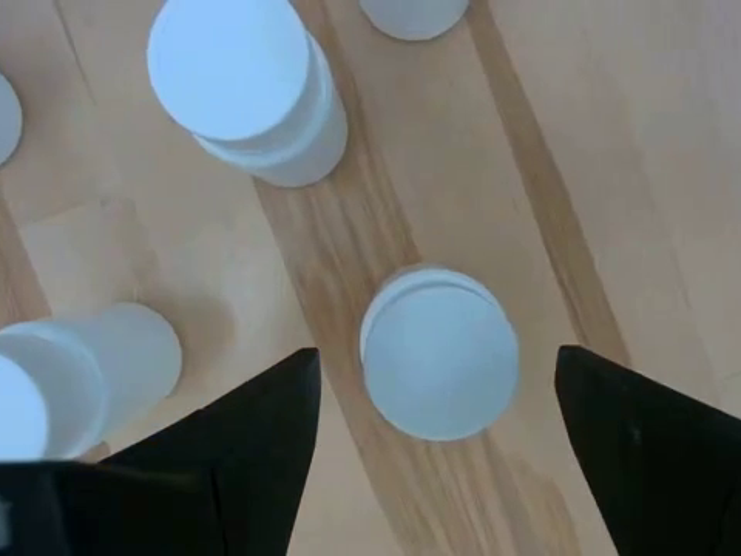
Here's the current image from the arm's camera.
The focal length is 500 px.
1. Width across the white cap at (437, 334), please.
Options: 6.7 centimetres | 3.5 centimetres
3.5 centimetres
